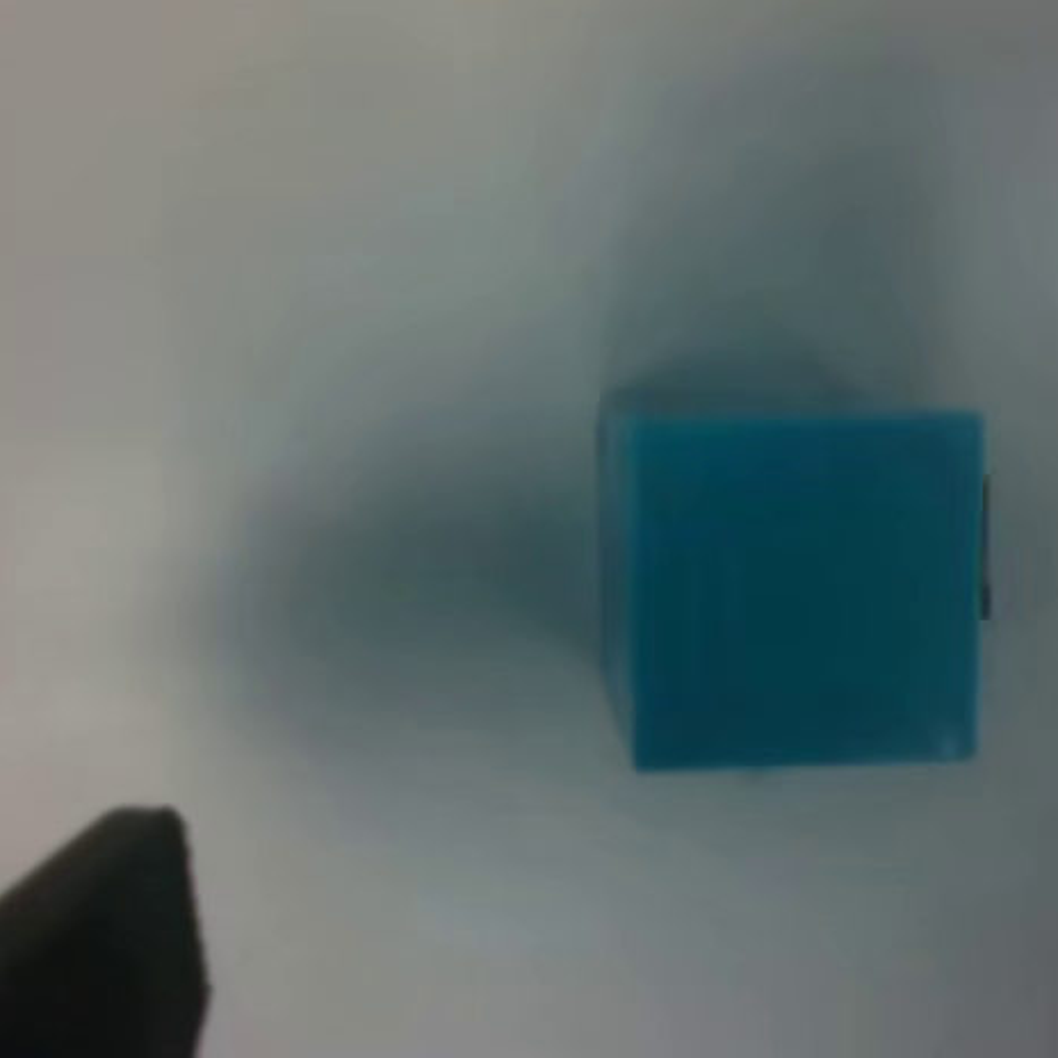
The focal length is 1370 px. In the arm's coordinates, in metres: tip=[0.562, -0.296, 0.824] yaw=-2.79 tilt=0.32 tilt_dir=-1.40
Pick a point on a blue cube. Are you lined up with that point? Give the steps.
Blue cube: at (794, 582)
Where the gripper would land: (618, 765)
Offset right in the picture ≈ 0.020 m
Offset up in the picture ≈ 0.022 m
Picture right, in the arm's axes = (cos(yaw), sin(yaw)) = (cos(-2.79), sin(-2.79)) = (-0.939, -0.344)
Picture up, in the arm's axes = (-sin(yaw), cos(yaw)) = (0.344, -0.939)
Move = offset right × picture right + offset up × picture up = 0.020 × (-0.939, -0.344) + 0.022 × (0.344, -0.939) = (-0.011, -0.028) m
Goal = tip + move = (0.562, -0.296) + (-0.011, -0.028) = (0.551, -0.324) m
Distance to move = √((-0.011)² + (-0.028)²) = 0.030 m
Lined up (within 0.02 m)? 0.030 ≥ 0.02, so no
